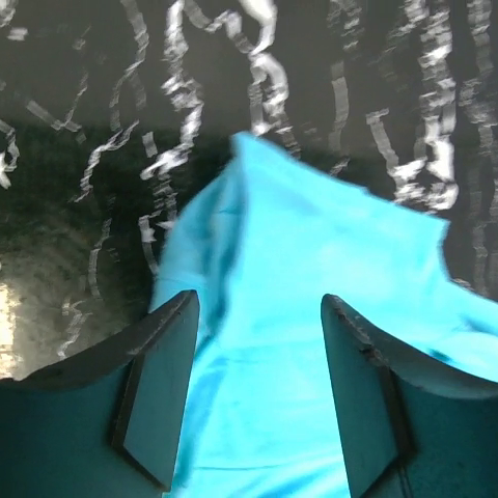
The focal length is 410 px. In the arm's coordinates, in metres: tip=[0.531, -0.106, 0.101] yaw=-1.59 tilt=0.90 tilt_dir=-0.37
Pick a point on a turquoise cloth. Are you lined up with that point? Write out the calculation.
Turquoise cloth: at (278, 236)
Spot straight below the gripper: (217, 288)
Gap right in the image ≈ 0.031 m
Gap up in the image ≈ 0.026 m
Image right, in the arm's axes = (cos(yaw), sin(yaw)) = (cos(-1.59), sin(-1.59)) = (-0.019, -1.000)
Image up, in the arm's axes = (-sin(yaw), cos(yaw)) = (1.000, -0.019)
Move = gap right × image right + gap up × image up = 0.031 × (-0.019, -1.000) + 0.026 × (1.000, -0.019) = (0.025, -0.031) m
New position = tip + move = (0.531, -0.106) + (0.025, -0.031) = (0.556, -0.137) m
Length of the move = √(0.025² + (-0.031)²) = 0.040 m
Lined up (within 0.02 m)? 0.040 ≥ 0.02, so no
